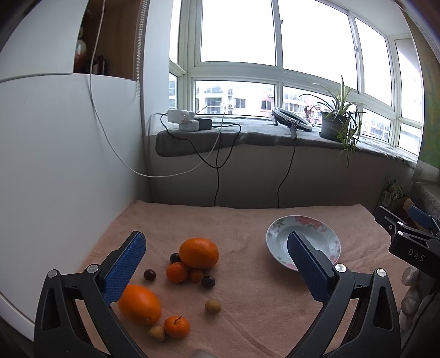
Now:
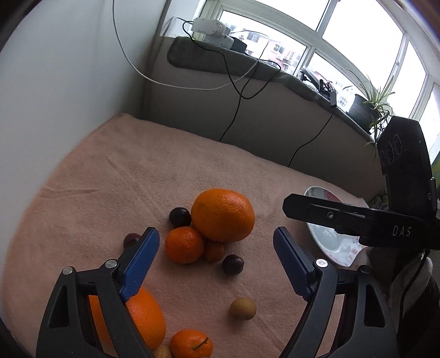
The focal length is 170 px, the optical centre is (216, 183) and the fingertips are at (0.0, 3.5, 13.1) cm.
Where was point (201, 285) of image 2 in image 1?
[188, 294]
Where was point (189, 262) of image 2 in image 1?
[179, 281]
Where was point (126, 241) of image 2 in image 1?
[146, 274]
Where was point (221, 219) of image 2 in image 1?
[190, 254]
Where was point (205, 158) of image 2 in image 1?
[194, 220]
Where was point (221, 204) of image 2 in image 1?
[189, 245]
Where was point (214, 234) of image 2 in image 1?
[190, 263]
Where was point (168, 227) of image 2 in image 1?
[169, 264]
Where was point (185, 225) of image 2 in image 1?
[176, 261]
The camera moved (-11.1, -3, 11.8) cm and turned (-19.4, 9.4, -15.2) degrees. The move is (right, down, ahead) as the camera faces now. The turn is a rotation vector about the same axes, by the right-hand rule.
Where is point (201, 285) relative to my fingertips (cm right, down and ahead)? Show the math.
In image 1: (188, 294)
Lens distortion: too large to triangulate
Depth ≈ 15.3 cm
Right of the camera ≈ -1.6 cm
Down from the camera ≈ 10.7 cm
Offset = (right, down, depth) − fingertips = (-1.6, 10.7, 15.3) − (0.0, 3.5, 13.1) = (-1.6, 7.2, 2.2) cm
Is that point where the fingertips would close? no
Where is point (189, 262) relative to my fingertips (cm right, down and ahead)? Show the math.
In image 1: (179, 281)
Lens distortion: too large to triangulate
Depth ≈ 15.7 cm
Right of the camera ≈ -2.8 cm
Down from the camera ≈ 8.0 cm
Offset = (right, down, depth) − fingertips = (-2.8, 8.0, 15.7) − (0.0, 3.5, 13.1) = (-2.8, 4.5, 2.6) cm
Is that point where the fingertips would close? no
